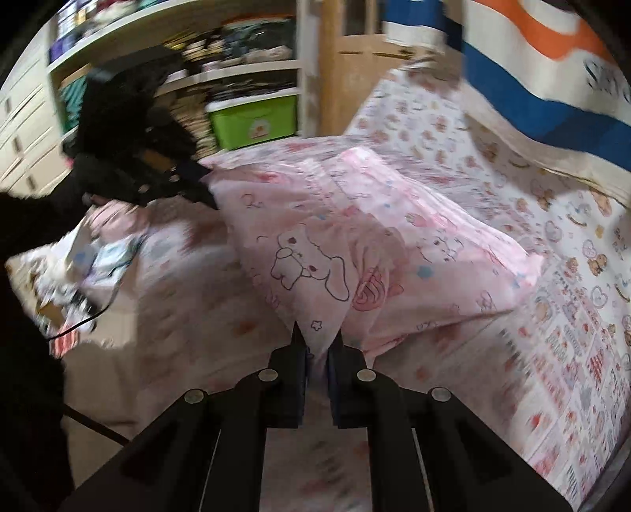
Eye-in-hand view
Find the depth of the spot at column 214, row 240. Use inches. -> 8.7
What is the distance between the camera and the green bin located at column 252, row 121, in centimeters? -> 100.5
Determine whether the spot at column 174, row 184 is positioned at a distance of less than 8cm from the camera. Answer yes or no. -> No
